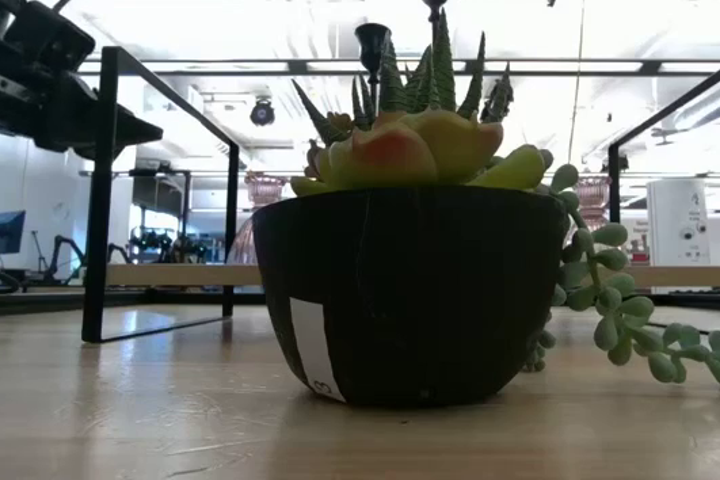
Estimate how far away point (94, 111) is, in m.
0.376
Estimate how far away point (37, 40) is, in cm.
36.3
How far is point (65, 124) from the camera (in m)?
0.371
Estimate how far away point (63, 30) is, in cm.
37.6
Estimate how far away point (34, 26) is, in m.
0.363
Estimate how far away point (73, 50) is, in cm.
39.9
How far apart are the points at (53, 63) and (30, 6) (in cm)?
4.5
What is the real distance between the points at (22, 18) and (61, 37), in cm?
2.7
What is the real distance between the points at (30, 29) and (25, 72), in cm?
3.7
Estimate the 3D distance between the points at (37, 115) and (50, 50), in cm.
6.7
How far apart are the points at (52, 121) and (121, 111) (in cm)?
12.5
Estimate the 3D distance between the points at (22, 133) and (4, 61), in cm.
6.2
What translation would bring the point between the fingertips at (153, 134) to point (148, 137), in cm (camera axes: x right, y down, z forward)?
-0.2, 0.3, -0.5
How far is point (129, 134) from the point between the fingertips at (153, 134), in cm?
1.9
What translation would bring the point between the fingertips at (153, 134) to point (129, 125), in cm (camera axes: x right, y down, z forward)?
-1.5, -0.6, -1.0
